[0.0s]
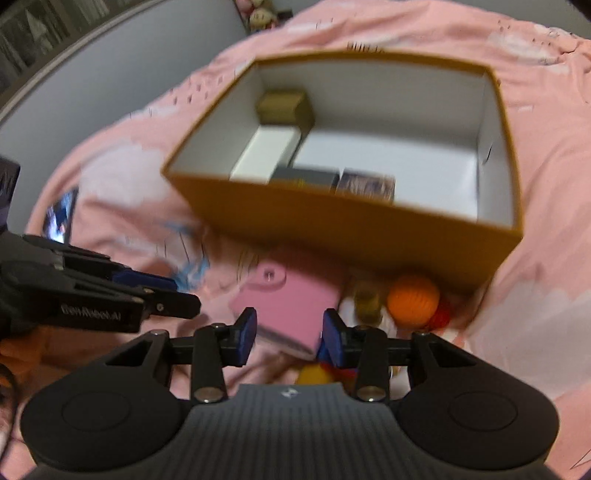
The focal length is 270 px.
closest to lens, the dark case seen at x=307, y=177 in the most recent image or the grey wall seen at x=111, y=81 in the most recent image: The dark case.
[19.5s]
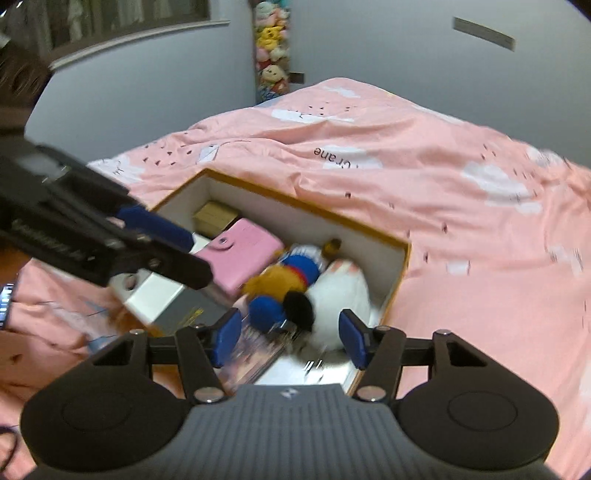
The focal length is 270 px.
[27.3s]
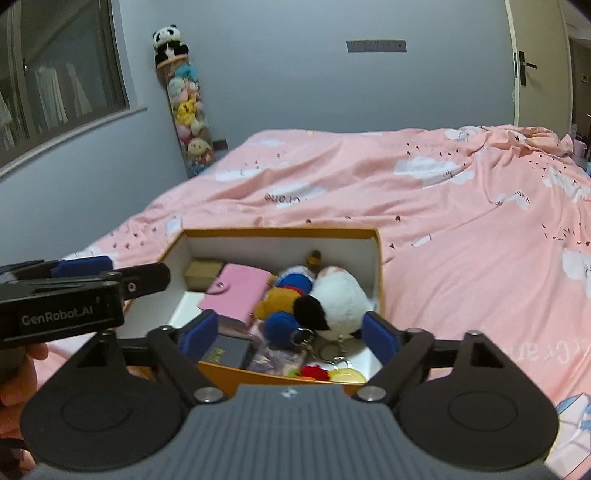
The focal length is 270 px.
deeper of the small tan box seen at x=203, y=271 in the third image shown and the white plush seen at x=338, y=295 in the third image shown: The small tan box.
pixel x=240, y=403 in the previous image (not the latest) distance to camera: 5.3 cm.
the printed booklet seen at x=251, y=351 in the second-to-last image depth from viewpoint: 30.6 cm.
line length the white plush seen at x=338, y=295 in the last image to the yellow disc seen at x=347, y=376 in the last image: 9.4 cm.
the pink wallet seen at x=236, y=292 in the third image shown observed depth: 37.5 cm.
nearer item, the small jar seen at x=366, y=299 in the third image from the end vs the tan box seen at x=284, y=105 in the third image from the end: The small jar.
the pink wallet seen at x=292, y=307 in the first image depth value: 21.8 cm.
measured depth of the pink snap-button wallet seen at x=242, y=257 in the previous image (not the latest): 35.0 cm.
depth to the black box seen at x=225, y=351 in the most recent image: 32.7 cm.
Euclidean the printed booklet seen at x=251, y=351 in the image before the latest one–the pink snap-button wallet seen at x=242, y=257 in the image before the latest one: 11.8 cm.
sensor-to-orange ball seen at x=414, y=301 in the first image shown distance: 18.8 cm.
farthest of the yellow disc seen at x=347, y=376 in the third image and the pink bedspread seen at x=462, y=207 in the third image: The pink bedspread.
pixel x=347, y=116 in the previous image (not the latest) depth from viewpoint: 67.7 cm.
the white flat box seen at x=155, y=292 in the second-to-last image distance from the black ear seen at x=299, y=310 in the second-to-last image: 20.3 cm.
